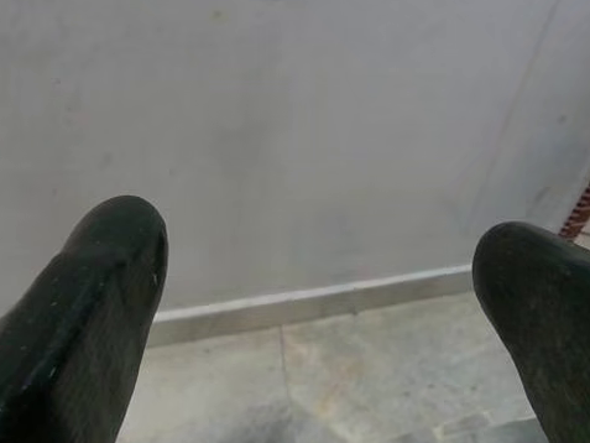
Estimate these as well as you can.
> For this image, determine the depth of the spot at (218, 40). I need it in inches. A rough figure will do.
approx. 26 in
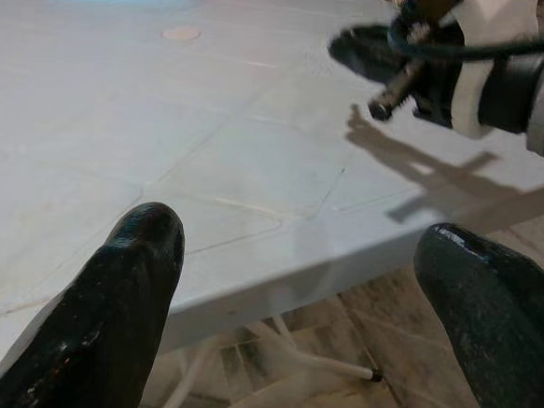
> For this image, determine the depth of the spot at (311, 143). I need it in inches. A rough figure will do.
approx. 12 in
